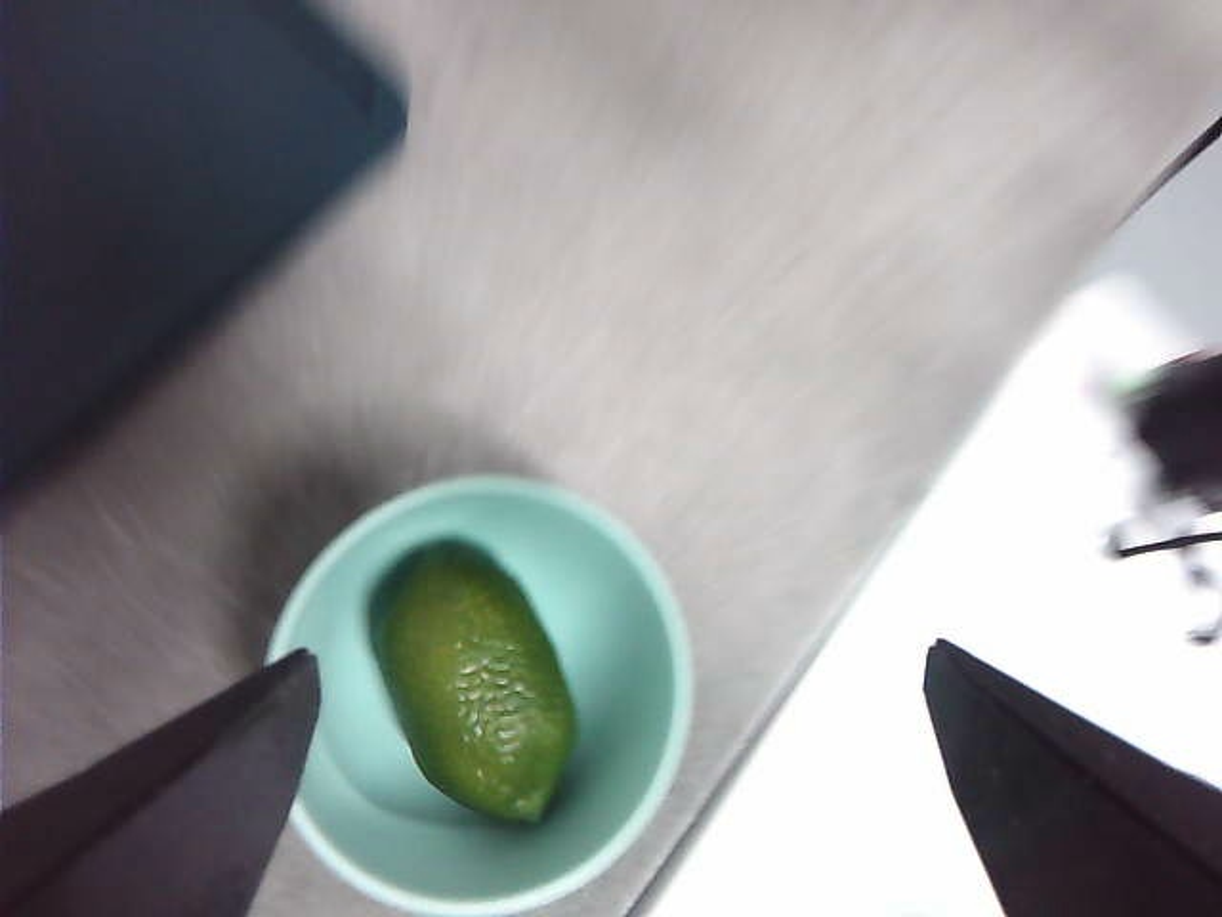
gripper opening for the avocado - 0.050 m
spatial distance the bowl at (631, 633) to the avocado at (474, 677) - 0.052 m
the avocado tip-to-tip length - 0.089 m
